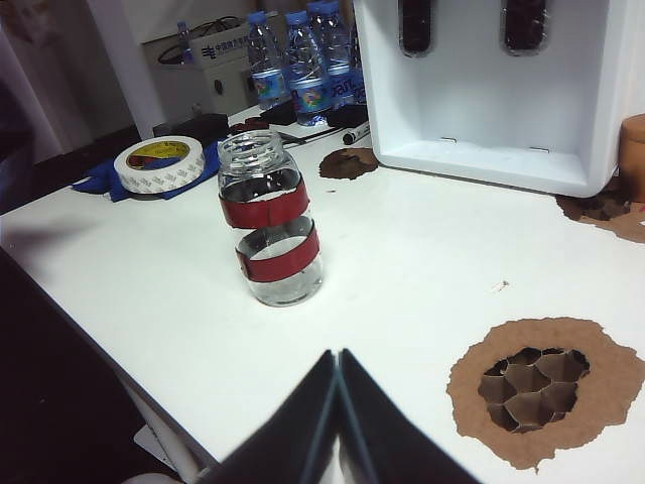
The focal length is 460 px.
Need depth of the spot at <463, 376> from the camera. I need it in cm.
=> 27.9 centimeters.
Could you estimate how far the spot at <399, 401> is from the camera? I need it in cm.
=> 27.2 centimeters.
does the spot at <158, 114> sit further than 340 centimeters away from the lens
=> No.
When you look at this picture and think about how far things are from the camera, which would you say is nearer, the spot at <278, 393> or the spot at <503, 188>?
=> The spot at <278, 393>.
